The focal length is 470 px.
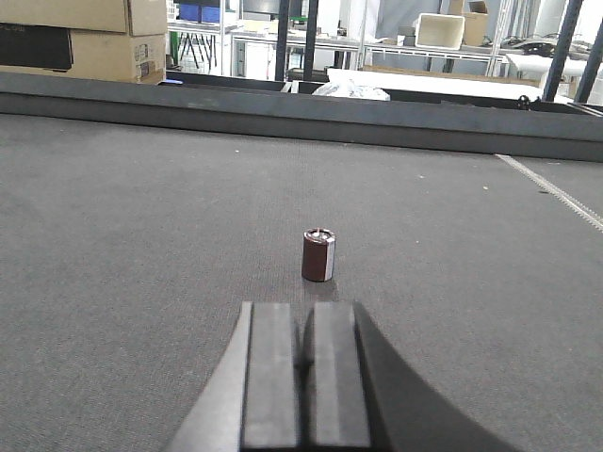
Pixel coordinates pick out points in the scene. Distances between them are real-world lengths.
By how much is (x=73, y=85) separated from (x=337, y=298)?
0.693 meters

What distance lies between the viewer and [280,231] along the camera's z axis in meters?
0.520

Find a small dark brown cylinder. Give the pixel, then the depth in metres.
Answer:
(318,256), 0.411 metres

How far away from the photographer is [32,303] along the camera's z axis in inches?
14.50

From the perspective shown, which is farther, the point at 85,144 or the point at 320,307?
the point at 85,144

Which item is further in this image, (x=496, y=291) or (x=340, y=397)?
(x=496, y=291)

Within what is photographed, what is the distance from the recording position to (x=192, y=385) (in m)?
0.302

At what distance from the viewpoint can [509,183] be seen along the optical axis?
73.7cm

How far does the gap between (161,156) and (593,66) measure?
5.206 feet

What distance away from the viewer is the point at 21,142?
2.391 ft

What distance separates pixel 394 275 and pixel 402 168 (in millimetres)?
354

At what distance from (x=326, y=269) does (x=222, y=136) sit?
51.3cm

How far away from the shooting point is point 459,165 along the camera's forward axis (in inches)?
31.62

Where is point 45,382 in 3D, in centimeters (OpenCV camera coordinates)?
(-16.0, 10.8, 29.4)

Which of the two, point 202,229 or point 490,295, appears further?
point 202,229

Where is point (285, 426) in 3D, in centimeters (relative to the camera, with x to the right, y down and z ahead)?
(-0.2, 3.5, 7.7)

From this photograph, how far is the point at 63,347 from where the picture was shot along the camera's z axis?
324 millimetres

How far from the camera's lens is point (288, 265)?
0.452 m
